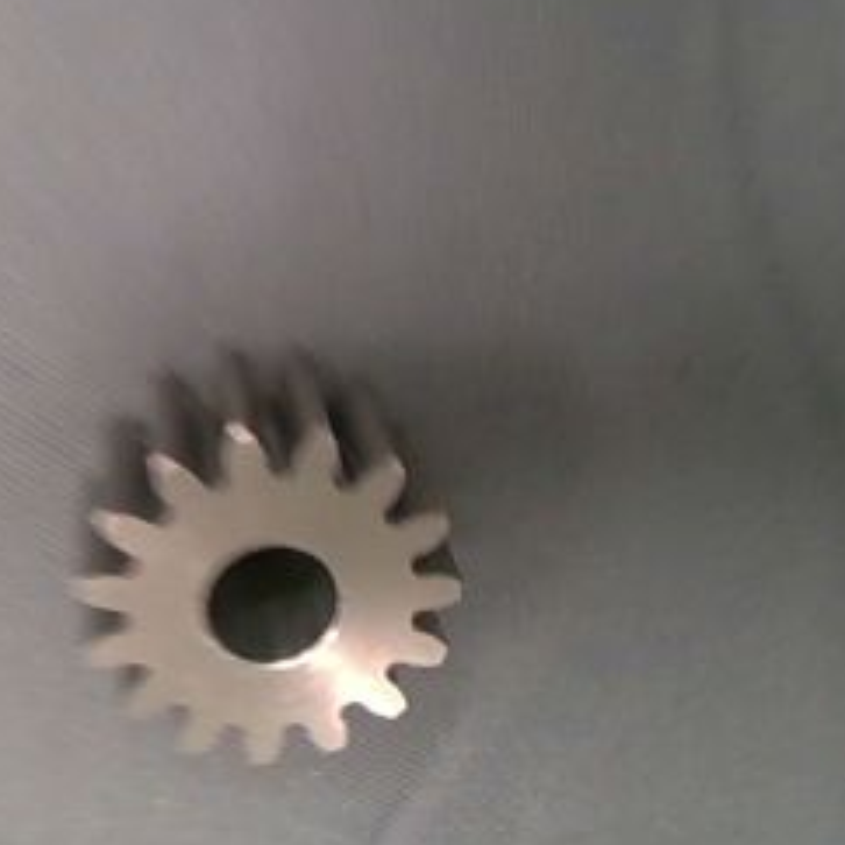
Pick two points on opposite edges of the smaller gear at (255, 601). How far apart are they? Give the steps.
True span ~ 4.0 cm
Edge pixels: (182, 712), (379, 415)
Apparent span = sqrt((379 - 182)**2 + (712 - 415)**2) = 356 px
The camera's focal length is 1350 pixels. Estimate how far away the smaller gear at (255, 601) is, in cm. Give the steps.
Distance from the camera = focal length * true span / apparent span = 1350 * 4.0 / 356 = 15.2 cm
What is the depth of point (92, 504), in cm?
16.6
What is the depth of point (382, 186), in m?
0.157
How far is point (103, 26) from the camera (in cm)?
14.7
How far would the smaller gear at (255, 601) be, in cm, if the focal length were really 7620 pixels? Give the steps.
Distance from the camera = focal length * true span / apparent span = 7620 * 4.0 / 356 = 85.6 cm
